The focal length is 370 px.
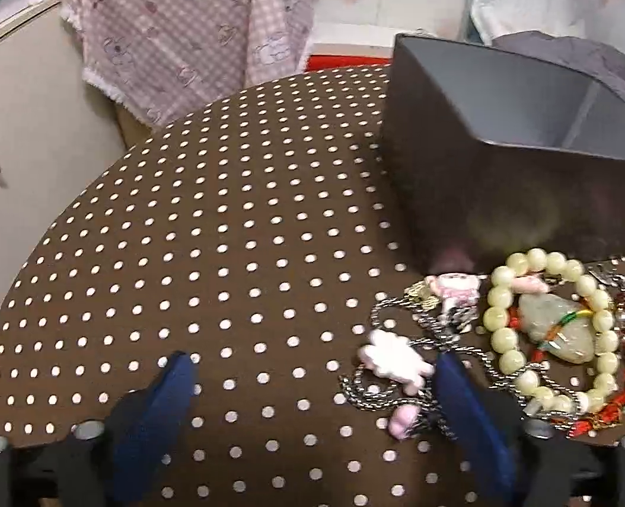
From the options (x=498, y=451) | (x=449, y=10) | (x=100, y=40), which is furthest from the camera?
(x=449, y=10)

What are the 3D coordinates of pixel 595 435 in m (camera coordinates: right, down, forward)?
(0.112, 0.071, 0.098)

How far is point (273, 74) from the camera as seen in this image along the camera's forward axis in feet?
2.358

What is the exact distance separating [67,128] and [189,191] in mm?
756

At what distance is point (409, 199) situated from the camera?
0.153 meters

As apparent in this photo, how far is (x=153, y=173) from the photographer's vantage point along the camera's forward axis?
182mm

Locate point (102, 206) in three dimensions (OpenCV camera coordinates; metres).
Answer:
(-0.108, -0.025, 0.166)

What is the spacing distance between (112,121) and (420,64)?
1007 mm

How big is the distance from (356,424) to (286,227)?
0.288 feet

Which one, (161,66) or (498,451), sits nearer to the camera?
(498,451)

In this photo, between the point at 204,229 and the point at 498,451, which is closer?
the point at 498,451

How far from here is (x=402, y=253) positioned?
0.152 m

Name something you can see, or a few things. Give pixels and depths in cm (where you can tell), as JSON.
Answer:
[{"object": "silver chain", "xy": [373, 390]}, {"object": "pink charm", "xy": [396, 360], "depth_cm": 11.6}]

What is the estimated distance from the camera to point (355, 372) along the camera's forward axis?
0.120 m

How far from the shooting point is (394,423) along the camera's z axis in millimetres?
105

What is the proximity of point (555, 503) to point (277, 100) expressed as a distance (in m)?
0.246

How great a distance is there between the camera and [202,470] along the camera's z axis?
0.315ft

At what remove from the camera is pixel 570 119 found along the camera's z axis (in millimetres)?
184
